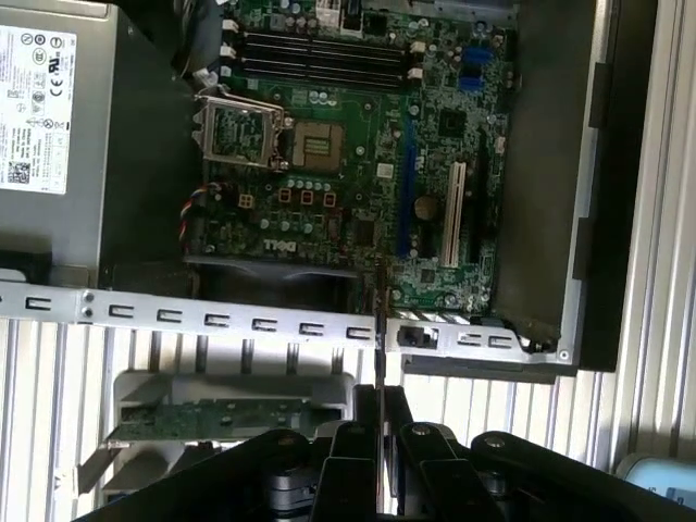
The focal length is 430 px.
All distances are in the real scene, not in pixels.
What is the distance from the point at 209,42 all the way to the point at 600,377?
0.45m

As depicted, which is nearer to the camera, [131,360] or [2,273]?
[2,273]

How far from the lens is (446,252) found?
1.160 ft

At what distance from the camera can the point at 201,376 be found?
0.36m

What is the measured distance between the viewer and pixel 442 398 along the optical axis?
1.235ft

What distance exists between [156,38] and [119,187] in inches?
7.97

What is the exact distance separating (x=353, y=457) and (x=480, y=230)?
29.6 centimetres

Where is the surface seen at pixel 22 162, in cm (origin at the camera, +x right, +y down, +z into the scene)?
(-15.8, -5.0, 20.6)

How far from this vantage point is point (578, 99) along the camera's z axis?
0.761 feet

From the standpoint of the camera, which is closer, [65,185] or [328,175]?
[65,185]

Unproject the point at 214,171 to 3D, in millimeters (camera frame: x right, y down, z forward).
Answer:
(-110, -77, 351)

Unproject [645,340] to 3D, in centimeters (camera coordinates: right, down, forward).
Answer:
(27.1, 6.9, 38.9)

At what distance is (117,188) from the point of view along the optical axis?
0.22 metres

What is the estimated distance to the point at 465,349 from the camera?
204 mm

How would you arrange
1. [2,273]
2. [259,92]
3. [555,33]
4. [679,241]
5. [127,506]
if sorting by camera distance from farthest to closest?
[679,241] → [259,92] → [555,33] → [2,273] → [127,506]

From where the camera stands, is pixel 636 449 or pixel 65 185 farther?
pixel 636 449

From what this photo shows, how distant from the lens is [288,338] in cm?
20.0

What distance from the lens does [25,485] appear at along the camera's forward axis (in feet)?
1.19

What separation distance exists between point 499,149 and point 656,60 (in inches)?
6.71

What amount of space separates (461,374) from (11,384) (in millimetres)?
369

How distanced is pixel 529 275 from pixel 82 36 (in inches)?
11.58

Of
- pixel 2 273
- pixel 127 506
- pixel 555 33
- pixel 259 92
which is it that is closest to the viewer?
pixel 127 506

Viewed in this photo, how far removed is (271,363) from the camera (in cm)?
36.9
